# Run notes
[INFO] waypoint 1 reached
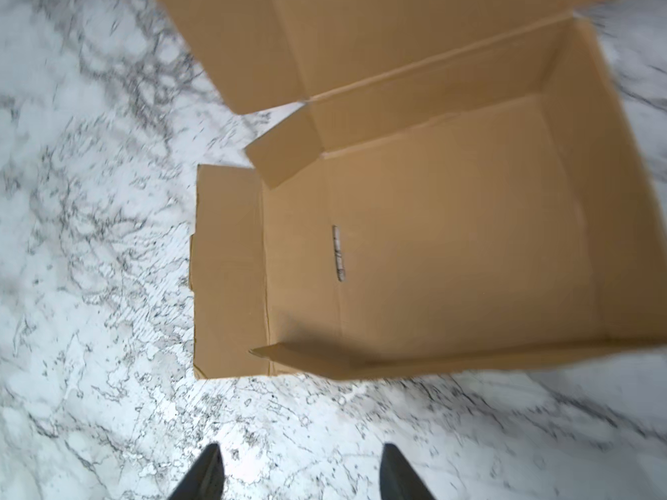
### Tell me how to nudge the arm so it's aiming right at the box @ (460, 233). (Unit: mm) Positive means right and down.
+101, -12

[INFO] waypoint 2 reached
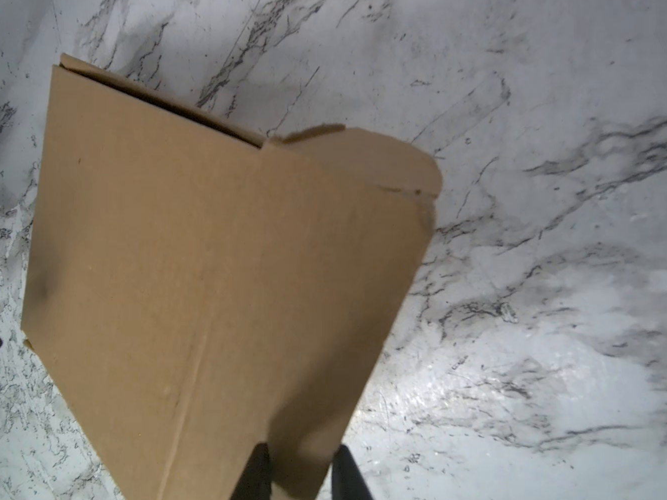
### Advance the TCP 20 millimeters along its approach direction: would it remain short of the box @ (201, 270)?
yes

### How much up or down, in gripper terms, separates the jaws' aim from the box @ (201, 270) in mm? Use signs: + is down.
-41

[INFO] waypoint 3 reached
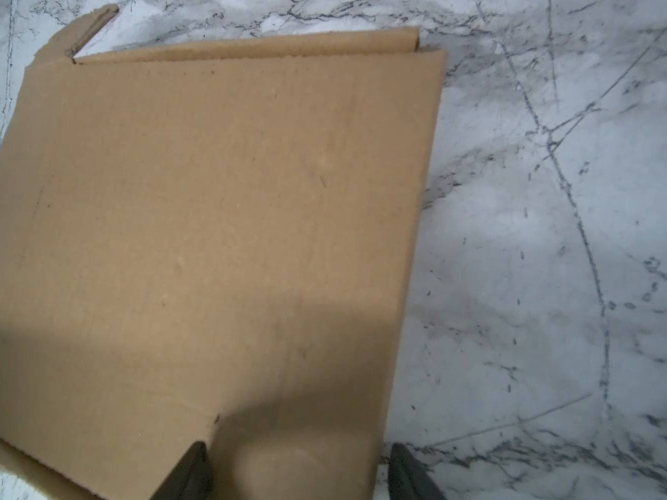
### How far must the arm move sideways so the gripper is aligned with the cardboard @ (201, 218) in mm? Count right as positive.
-37

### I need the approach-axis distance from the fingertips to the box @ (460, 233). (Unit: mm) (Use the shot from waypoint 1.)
148

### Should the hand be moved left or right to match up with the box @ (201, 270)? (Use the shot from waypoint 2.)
left

